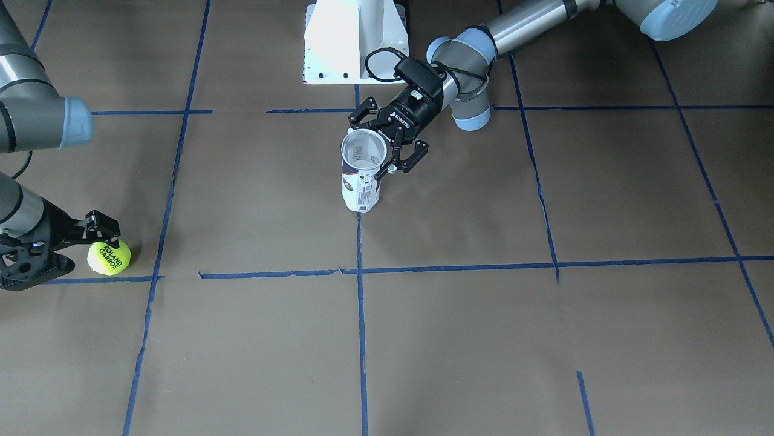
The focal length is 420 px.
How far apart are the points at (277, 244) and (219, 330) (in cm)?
19.2
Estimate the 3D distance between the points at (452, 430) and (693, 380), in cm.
46.1
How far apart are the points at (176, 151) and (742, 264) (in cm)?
124.0
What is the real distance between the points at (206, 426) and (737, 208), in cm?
117.4
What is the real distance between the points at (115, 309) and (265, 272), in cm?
27.8
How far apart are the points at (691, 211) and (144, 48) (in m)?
1.354
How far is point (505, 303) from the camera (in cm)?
81.9
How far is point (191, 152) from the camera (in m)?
0.928
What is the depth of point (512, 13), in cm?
86.1
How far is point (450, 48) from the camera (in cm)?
74.6
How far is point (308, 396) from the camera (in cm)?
73.4
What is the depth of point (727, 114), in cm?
104.9
